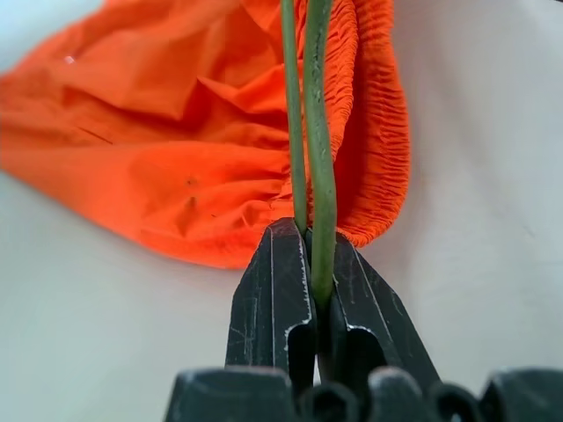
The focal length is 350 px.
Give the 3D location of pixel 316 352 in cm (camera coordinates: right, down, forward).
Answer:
(0.7, 2.7, 6.5)

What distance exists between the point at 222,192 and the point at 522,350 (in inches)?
5.21

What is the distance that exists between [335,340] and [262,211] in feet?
0.299

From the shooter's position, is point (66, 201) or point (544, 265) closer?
point (544, 265)

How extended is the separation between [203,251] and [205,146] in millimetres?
53

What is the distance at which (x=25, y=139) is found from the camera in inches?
9.19

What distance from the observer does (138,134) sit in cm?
20.0

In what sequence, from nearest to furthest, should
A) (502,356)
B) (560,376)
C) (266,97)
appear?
1. (560,376)
2. (502,356)
3. (266,97)

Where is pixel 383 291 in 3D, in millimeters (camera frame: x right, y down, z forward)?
(20, 15, 65)

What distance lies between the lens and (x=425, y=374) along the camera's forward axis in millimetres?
55

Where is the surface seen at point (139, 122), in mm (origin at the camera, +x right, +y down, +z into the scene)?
(-80, -51, 202)

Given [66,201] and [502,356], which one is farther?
[66,201]

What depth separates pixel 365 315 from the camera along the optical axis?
0.060 metres

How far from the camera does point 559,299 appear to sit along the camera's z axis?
128mm

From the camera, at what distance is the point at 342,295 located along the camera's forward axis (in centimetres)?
6.3

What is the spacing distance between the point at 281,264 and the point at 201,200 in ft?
0.322

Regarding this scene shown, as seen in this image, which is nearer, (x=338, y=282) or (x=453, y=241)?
(x=338, y=282)

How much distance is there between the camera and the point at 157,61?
0.690ft

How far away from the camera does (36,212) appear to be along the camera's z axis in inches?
8.47

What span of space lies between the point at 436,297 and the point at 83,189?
0.180 m

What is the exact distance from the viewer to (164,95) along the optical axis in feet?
0.671

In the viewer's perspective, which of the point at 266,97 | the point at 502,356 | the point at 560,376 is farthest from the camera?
the point at 266,97

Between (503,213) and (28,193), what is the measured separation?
10.84 inches
